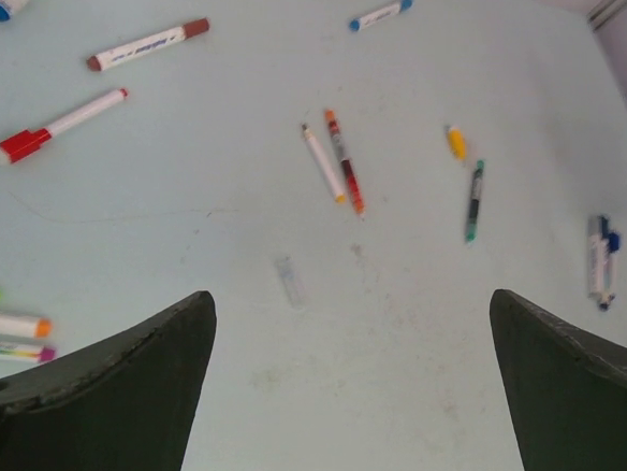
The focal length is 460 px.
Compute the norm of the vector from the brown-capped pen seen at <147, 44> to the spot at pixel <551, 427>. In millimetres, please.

442 mm.

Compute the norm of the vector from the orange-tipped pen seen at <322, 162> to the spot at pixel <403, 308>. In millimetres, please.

161 mm.

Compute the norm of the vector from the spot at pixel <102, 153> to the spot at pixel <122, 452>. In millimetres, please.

337 mm.

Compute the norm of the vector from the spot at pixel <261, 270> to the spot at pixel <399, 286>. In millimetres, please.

136 mm.

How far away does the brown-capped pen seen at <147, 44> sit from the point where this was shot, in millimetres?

429 mm.

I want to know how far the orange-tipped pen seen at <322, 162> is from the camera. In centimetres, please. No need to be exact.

45 cm.

